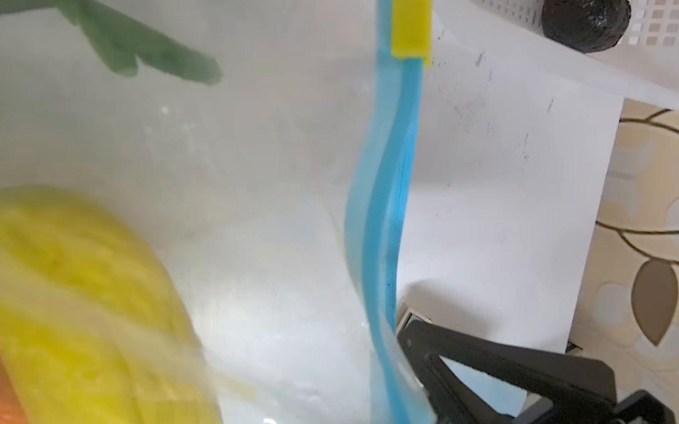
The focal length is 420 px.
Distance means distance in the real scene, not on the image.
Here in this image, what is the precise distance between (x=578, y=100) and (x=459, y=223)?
0.655ft

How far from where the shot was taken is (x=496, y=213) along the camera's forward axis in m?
0.37

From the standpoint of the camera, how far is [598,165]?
466mm

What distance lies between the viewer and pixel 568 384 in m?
0.13

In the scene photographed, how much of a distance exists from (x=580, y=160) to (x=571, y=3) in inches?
7.82

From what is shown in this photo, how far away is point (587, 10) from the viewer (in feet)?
0.94

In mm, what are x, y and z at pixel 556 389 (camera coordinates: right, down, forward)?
(77, 59, 135)

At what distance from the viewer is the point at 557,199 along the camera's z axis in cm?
42.8

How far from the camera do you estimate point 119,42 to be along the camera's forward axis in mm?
186

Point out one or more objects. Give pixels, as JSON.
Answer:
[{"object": "zipper", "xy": [381, 200]}]

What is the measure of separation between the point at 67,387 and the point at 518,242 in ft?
1.21

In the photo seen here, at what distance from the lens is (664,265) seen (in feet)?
1.59

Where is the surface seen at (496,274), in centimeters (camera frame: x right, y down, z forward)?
(15.6, 5.8, 39.1)

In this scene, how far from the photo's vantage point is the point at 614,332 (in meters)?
0.54

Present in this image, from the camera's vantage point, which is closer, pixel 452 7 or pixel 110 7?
pixel 452 7

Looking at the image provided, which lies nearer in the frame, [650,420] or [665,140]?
[650,420]

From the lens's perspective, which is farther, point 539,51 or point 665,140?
point 665,140

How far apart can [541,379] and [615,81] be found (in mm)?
188
